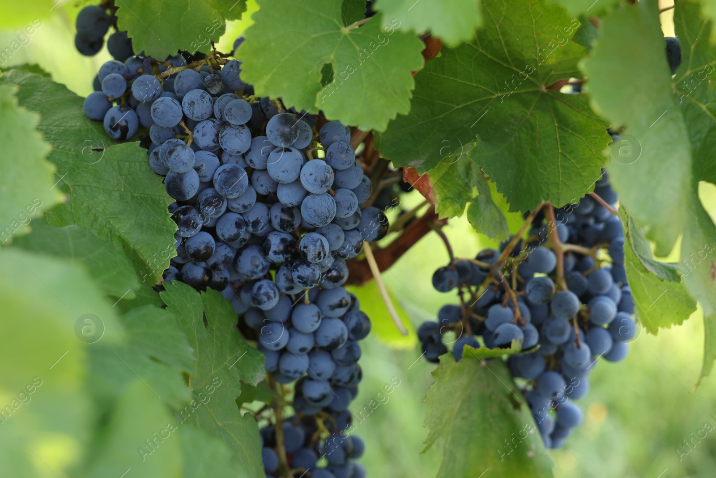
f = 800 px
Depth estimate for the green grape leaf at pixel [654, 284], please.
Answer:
363 millimetres
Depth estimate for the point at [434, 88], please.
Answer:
340 millimetres
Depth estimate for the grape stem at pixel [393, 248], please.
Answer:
414 millimetres
